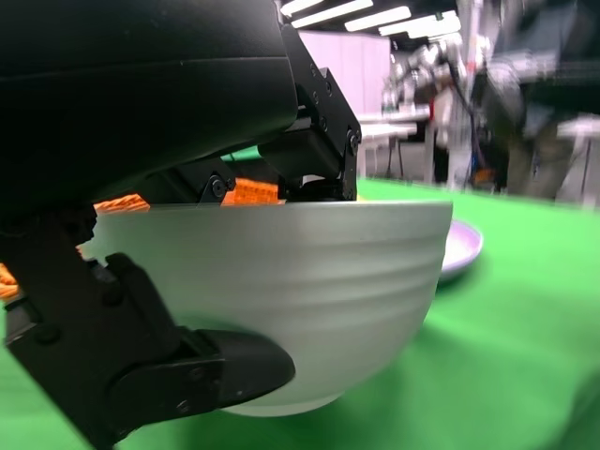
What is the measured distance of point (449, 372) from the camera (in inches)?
10.33

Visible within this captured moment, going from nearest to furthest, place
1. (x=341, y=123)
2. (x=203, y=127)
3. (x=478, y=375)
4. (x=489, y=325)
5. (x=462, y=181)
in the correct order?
(x=203, y=127)
(x=341, y=123)
(x=478, y=375)
(x=489, y=325)
(x=462, y=181)

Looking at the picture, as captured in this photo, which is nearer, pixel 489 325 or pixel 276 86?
pixel 276 86

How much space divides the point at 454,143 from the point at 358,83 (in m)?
2.014

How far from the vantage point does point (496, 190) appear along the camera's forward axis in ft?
8.766

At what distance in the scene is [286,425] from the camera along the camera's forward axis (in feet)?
0.751

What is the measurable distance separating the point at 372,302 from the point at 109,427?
7.4 cm

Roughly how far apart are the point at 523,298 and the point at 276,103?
1.178 ft

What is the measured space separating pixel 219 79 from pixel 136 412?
6.4 centimetres

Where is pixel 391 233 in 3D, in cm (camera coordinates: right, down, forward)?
(2.5, 0.2, 10.9)

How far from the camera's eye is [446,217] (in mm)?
126

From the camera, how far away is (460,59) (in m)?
2.351

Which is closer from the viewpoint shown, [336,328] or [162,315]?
[162,315]

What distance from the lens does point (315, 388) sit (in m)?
0.120

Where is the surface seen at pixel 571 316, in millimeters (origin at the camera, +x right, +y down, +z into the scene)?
(229, 78, 314)

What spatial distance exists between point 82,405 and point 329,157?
90 millimetres

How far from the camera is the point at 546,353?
0.272 m

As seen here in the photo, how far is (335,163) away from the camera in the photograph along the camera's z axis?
12.2 centimetres

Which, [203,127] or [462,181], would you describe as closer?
[203,127]

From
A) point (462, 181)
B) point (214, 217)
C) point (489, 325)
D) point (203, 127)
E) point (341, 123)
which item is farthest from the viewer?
point (462, 181)

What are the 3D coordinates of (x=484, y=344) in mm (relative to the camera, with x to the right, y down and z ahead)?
(141, 94, 289)

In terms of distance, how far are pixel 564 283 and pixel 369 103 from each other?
13.876ft

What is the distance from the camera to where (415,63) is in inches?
89.82
